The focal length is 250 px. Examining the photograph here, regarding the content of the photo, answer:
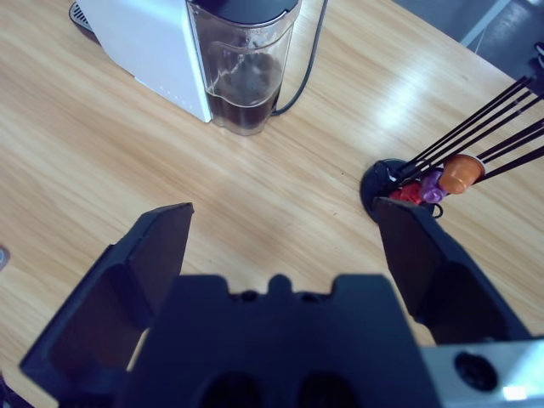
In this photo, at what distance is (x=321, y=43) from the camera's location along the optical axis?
1.370ft

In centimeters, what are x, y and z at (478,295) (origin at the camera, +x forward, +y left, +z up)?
(6.3, -5.1, -2.0)

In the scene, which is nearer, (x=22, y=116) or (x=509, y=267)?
(x=22, y=116)

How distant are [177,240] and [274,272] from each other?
0.229 metres

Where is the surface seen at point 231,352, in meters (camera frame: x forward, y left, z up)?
(0.045, 0.008, -0.024)

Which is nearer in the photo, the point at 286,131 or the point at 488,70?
the point at 286,131

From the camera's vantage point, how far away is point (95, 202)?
31.1 centimetres

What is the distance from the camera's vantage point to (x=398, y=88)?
1.371 ft

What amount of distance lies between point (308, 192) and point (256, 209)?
0.255ft

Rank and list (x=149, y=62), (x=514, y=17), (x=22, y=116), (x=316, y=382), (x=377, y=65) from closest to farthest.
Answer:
(x=316, y=382), (x=149, y=62), (x=22, y=116), (x=377, y=65), (x=514, y=17)

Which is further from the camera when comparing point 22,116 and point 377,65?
point 377,65

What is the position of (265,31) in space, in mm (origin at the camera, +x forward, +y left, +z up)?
(208, 11, 153)

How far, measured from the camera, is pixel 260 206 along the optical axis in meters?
0.339

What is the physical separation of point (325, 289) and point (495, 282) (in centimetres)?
25.2

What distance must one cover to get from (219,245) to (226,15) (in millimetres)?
233

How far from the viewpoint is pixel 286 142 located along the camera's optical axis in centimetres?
36.7

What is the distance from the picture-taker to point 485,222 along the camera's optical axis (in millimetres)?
380

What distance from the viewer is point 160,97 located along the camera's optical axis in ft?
1.169

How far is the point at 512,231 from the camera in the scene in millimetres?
383

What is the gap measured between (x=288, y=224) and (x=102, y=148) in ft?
0.865

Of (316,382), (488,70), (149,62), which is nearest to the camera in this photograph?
(316,382)

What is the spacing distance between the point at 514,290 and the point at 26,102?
734 mm

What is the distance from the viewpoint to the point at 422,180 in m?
0.270
